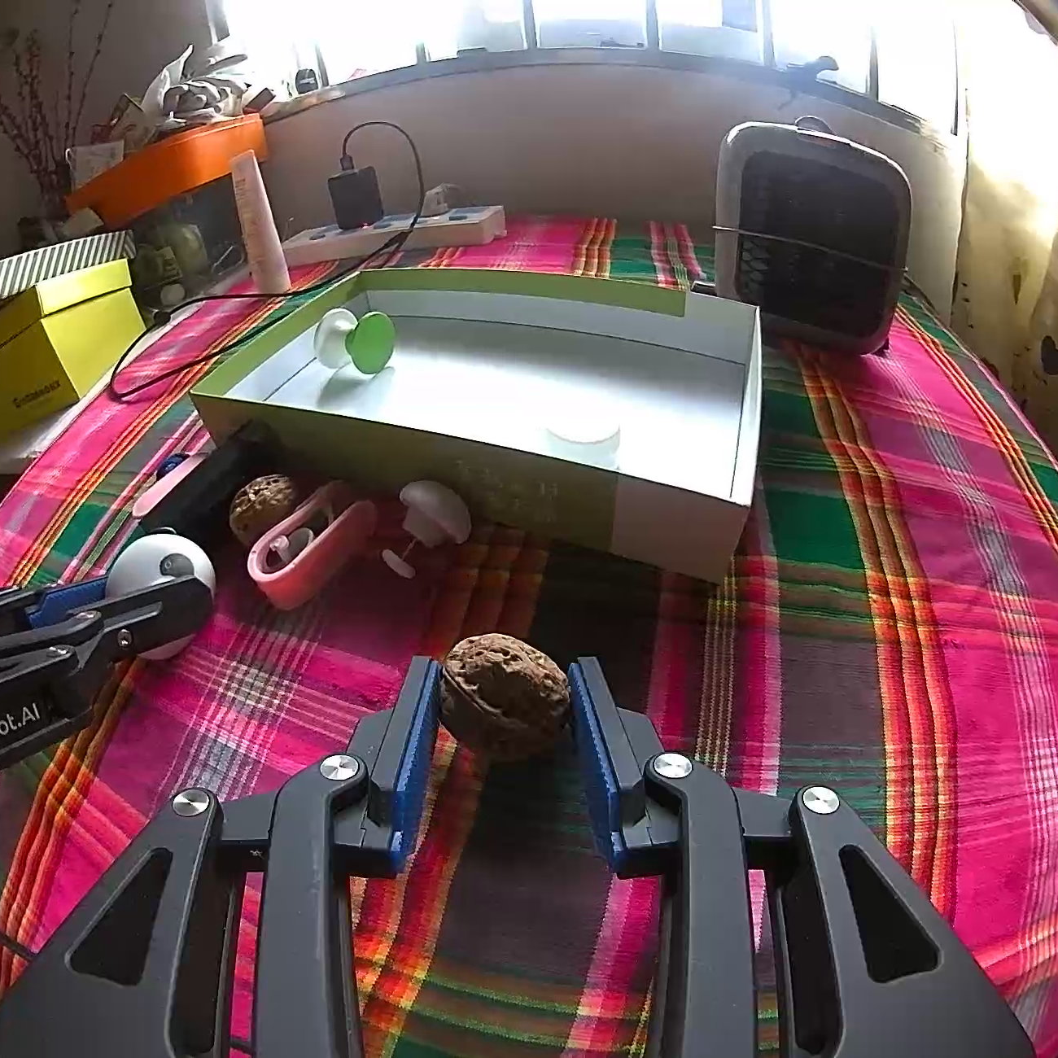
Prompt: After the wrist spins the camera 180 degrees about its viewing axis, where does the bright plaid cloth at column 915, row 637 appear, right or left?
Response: left

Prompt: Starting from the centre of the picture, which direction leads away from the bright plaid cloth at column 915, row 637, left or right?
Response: left

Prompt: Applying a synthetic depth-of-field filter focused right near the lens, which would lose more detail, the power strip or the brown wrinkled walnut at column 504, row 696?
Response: the power strip

